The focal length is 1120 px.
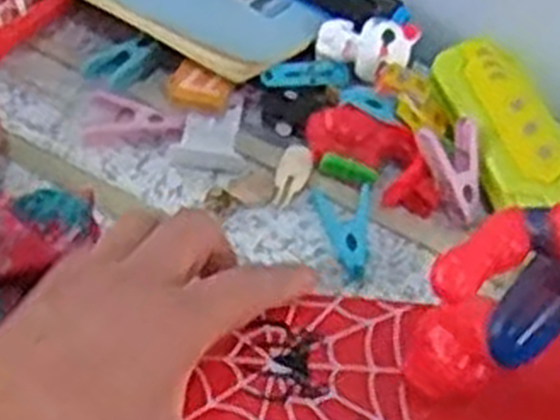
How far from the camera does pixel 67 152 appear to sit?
1.909 ft

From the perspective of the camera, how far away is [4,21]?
1.990 ft

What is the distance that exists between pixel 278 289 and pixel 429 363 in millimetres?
65

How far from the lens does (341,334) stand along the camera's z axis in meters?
0.458

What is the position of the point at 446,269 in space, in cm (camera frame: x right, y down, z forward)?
(5.7, 2.0, 38.9)

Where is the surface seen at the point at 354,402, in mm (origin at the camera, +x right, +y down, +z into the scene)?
(29, 74, 437)

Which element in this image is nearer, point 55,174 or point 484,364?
point 484,364

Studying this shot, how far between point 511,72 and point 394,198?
103 mm

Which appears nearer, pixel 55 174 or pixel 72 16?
pixel 55 174

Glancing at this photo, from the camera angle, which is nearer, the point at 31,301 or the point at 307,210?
the point at 31,301

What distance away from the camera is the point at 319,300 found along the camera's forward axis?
0.472m

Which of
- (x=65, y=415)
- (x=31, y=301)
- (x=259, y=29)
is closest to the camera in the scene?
(x=65, y=415)

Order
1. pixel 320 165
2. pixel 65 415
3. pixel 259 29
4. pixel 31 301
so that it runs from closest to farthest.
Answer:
pixel 65 415 → pixel 31 301 → pixel 320 165 → pixel 259 29

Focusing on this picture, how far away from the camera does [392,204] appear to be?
57.4 cm

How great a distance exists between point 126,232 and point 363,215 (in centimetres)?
16.5

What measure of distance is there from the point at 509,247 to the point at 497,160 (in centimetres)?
18.8

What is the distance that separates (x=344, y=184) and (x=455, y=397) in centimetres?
16.9

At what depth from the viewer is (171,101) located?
589 millimetres

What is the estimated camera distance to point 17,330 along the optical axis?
0.404m

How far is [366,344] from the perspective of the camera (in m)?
0.456

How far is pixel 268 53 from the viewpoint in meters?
0.627

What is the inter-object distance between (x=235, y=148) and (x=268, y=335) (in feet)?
0.517

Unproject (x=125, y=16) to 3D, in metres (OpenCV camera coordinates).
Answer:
(-0.086, -0.107, 0.612)
